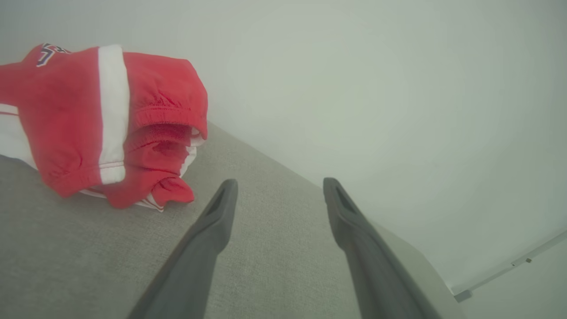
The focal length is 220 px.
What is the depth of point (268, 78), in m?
0.590
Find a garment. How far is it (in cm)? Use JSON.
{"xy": [103, 105], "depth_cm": 16.0}
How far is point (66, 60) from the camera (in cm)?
15.3
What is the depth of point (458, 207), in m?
0.898
